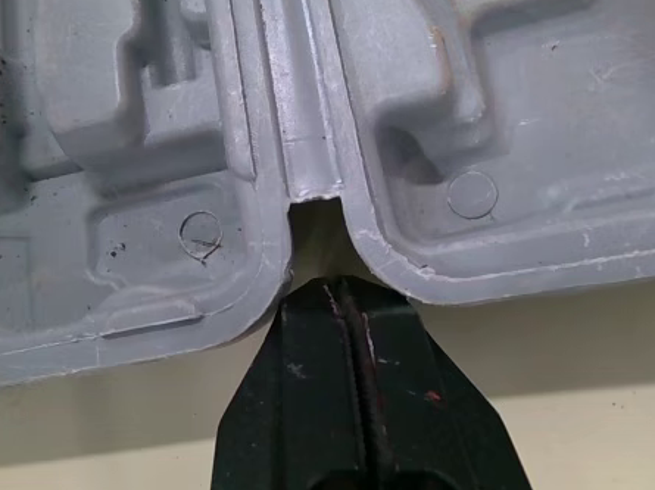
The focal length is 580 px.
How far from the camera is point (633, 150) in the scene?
0.309ft

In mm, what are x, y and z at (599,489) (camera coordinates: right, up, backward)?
(41, -37, -90)

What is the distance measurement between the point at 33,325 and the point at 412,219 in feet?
0.226

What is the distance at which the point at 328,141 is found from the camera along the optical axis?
0.278ft

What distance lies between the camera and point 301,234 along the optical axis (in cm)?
9.1

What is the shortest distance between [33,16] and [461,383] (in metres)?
0.105

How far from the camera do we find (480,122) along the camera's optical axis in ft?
0.317

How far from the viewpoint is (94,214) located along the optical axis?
3.95 inches

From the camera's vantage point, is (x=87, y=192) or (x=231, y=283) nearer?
(x=231, y=283)

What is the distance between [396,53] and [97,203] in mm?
57

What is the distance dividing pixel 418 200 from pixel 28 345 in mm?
64

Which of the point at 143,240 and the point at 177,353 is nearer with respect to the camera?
the point at 177,353

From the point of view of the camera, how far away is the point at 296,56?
3.47 inches

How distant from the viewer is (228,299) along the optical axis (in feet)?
0.261

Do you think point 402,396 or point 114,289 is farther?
point 114,289

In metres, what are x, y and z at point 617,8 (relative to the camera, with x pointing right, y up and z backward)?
(0.048, 0.040, -0.100)

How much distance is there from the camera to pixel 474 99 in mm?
96

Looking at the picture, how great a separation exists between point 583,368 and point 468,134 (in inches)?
1.61

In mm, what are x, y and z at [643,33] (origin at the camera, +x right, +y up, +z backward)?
(52, 35, -99)

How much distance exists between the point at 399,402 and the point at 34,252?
7.3 cm

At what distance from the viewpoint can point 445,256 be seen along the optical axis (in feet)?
0.273
